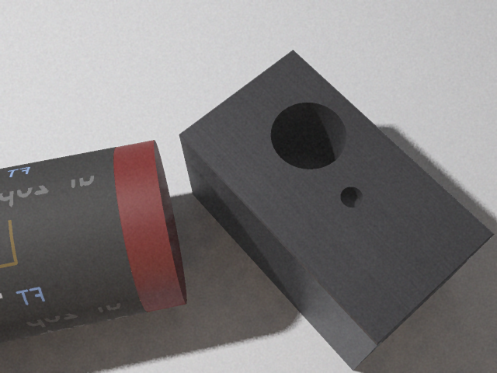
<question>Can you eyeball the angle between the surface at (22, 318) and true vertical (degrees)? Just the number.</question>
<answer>23</answer>
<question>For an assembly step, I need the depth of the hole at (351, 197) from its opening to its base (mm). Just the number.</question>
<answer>6</answer>
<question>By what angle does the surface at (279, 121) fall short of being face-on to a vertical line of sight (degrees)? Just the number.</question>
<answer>90</answer>
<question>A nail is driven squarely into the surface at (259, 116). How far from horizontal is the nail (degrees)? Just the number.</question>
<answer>90</answer>
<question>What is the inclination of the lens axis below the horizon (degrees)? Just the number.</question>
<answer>66</answer>
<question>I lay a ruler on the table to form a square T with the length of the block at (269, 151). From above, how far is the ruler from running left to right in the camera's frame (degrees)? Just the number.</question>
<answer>39</answer>
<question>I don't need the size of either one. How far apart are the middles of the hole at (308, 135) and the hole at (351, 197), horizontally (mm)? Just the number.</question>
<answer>29</answer>
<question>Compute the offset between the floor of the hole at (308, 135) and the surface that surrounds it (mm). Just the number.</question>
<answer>34</answer>
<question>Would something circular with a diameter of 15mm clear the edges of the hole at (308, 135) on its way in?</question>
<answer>yes</answer>
